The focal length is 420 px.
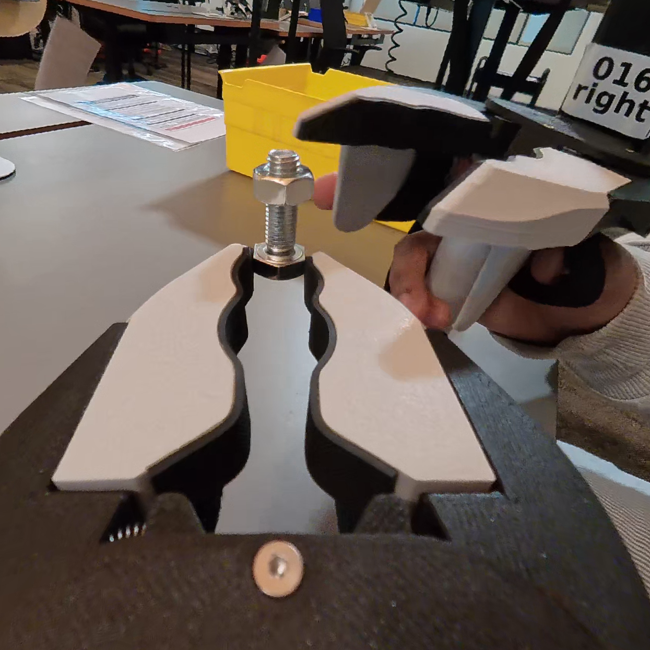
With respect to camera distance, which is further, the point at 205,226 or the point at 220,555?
the point at 205,226

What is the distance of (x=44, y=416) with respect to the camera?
71 millimetres

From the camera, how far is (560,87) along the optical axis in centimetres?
486.0

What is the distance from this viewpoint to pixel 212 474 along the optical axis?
73 millimetres

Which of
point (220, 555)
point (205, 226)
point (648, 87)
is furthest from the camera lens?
point (205, 226)

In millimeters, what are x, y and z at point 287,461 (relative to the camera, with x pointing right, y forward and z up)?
(-19, 206, -63)

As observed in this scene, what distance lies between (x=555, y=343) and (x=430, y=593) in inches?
8.36

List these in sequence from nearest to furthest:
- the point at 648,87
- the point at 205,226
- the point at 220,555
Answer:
1. the point at 220,555
2. the point at 648,87
3. the point at 205,226

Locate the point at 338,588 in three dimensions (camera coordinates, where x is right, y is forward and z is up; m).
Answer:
(0.001, 0.052, -0.030)

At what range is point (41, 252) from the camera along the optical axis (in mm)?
284

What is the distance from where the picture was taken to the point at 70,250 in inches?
11.51

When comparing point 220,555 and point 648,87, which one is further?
point 648,87

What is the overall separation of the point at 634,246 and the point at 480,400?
0.226 metres

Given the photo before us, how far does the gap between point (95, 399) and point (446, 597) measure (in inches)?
2.43

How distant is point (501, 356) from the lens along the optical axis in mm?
306

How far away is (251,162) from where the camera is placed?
0.443 metres

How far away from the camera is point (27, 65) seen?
336.0 cm

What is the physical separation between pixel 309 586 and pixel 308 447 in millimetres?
30

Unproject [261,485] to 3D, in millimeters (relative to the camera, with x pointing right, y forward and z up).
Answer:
(-29, 194, -70)

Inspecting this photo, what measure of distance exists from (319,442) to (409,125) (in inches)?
4.70

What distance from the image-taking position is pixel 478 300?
0.463 ft

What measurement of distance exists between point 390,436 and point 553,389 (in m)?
0.257
